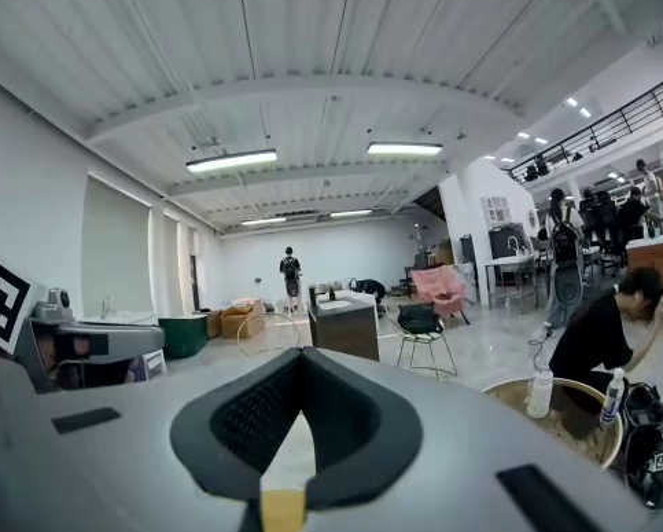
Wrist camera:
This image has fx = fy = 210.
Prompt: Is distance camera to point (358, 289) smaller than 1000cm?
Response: yes

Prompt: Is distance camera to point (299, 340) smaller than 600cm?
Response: yes

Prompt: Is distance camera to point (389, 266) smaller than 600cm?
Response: yes

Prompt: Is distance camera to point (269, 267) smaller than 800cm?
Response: yes

